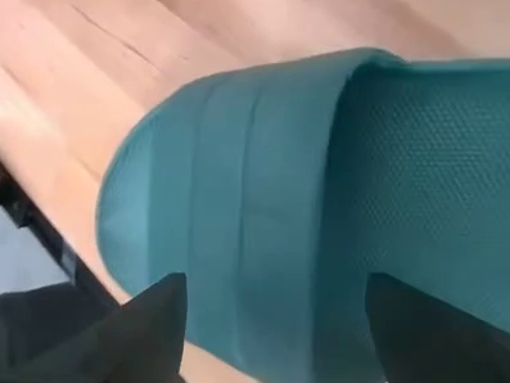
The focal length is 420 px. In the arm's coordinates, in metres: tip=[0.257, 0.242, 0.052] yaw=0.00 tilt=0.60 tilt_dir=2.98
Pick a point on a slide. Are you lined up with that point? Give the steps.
Slide: at (351, 201)
Where the gripper would land if lowered vertically: (283, 282)
Offset right in the image ≈ 0.009 m
Offset up in the image ≈ 0.019 m
Image right, in the arm's axes = (cos(yaw), sin(yaw)) = (cos(0.00), sin(0.00)) = (1.000, 0.000)
Image up, in the arm's axes = (-sin(yaw), cos(yaw)) = (0.000, 1.000)
Move = offset right × image right + offset up × image up = 0.009 × (1.000, 0.000) + 0.019 × (0.000, 1.000) = (0.009, 0.019) m
Target = tip + move = (0.257, 0.242) + (0.009, 0.019) = (0.266, 0.261) m
Distance to move = √(0.009² + 0.019²) = 0.021 m
Lined up (within 0.02 m)? 0.021 ≥ 0.02, so no
